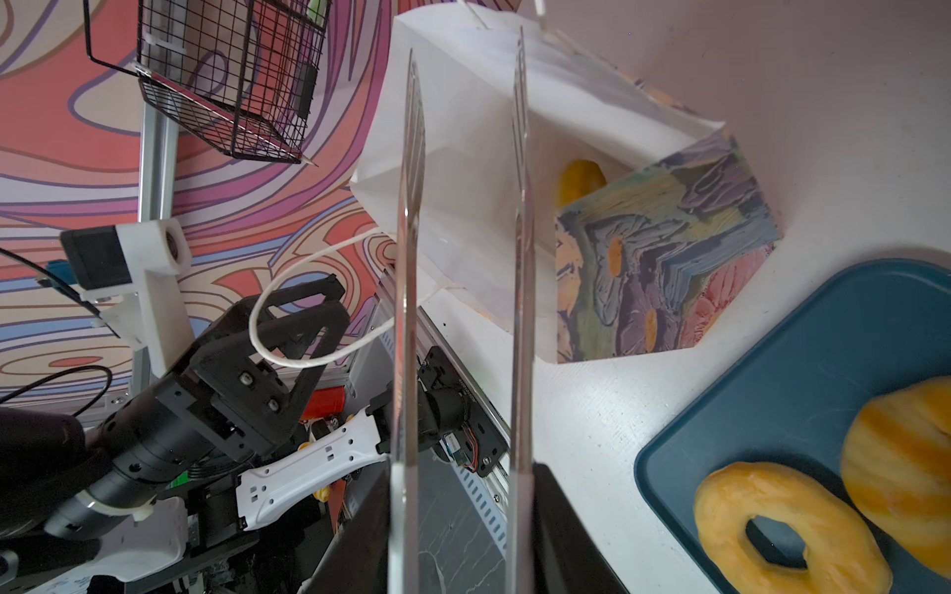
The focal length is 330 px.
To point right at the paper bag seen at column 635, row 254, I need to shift 9cm right and 3cm up.
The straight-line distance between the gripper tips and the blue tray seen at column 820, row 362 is 32cm.
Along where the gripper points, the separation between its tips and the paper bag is 9cm.
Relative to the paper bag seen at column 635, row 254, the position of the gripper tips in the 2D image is lower.
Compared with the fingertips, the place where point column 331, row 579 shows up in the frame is lower.
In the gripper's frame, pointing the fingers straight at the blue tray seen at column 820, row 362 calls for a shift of 27cm right and 7cm down.
